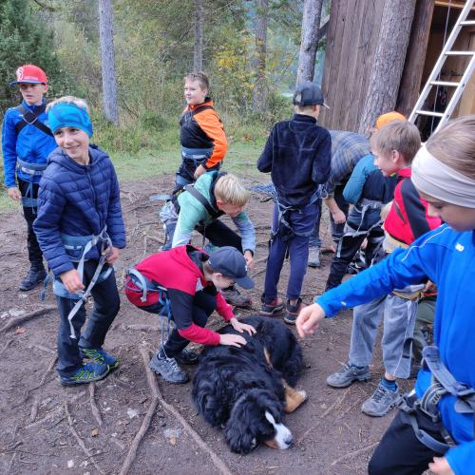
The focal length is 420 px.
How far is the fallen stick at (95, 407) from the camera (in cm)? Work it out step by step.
Endpoints: (91, 383), (99, 426)
Physical size ≈ 32.4 cm
Size in pixels = sqrt((99 - 91)^2 + (426 - 383)^2) = 44 px
Depth = focal length * physical size / size in pixels = 420 * 32.4 / 44 = 309.3 cm
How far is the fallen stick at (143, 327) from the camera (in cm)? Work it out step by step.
Endpoints: (121, 326), (159, 328)
Physical size ≈ 37.5 cm
Size in pixels = sqrt((159 - 121)^2 + (328 - 326)^2) = 38 px
Depth = focal length * physical size / size in pixels = 420 * 37.5 / 38 = 414.5 cm
